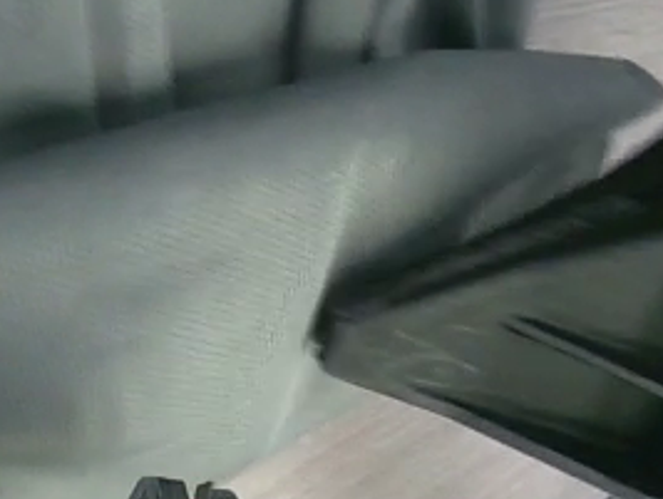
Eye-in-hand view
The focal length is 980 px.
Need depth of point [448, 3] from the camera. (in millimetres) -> ~244 millimetres
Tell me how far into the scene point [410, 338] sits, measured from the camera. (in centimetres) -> ~20.1 centimetres
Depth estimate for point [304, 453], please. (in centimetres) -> ~27.5 centimetres
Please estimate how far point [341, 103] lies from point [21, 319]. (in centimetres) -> ~8.1 centimetres
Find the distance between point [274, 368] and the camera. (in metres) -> ~0.197 metres
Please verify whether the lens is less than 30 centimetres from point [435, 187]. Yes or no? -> yes
